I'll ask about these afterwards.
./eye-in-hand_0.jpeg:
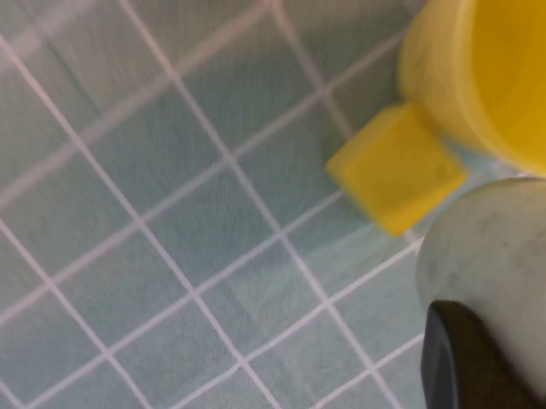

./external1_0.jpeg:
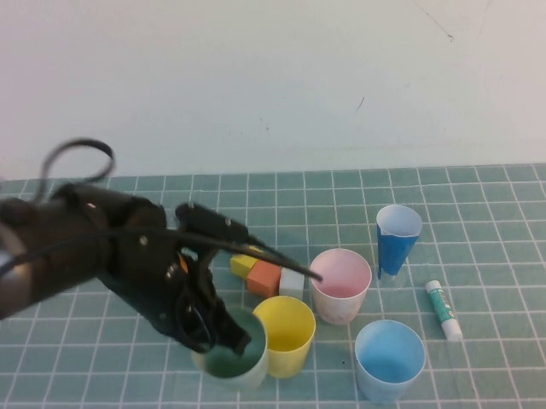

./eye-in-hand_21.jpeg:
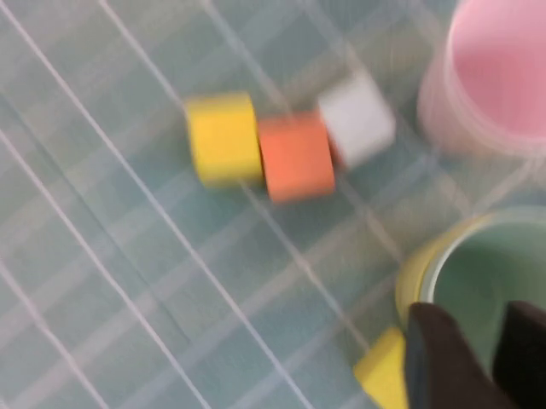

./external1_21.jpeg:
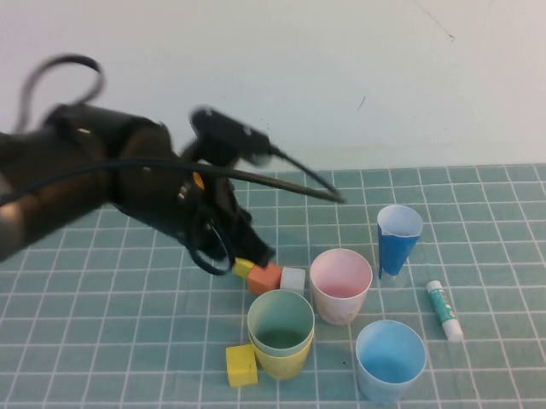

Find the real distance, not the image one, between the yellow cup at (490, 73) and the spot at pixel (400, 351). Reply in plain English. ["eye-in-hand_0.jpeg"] The distance separating the yellow cup at (490, 73) and the spot at pixel (400, 351) is roughly 13.8cm.
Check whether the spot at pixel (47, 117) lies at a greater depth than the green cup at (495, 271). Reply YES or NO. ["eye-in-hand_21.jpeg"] YES
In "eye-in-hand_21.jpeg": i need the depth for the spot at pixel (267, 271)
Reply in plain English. Measured from the camera, the spot at pixel (267, 271) is 33.3cm away.
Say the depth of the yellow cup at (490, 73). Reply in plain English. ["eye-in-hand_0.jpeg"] The z-distance from the camera to the yellow cup at (490, 73) is 22.9cm.
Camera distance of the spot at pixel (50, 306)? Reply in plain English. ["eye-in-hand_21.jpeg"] The scene depth at the spot at pixel (50, 306) is 33.4cm.
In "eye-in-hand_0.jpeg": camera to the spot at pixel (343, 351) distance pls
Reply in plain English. The spot at pixel (343, 351) appears at a camera distance of 25.9cm.
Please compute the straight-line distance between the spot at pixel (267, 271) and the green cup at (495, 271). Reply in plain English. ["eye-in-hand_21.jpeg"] The direct distance between the spot at pixel (267, 271) and the green cup at (495, 271) works out to 13.5cm.
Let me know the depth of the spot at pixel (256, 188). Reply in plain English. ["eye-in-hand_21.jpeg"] The distance between the lens and the spot at pixel (256, 188) is 34.0cm.
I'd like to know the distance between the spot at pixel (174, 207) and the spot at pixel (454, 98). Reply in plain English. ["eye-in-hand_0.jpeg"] Measured in 3D, the distance from the spot at pixel (174, 207) to the spot at pixel (454, 98) is 13.6cm.
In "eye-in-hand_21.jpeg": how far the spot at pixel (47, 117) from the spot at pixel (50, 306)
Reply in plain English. A string stretched from the spot at pixel (47, 117) to the spot at pixel (50, 306) would measure 12.5cm.
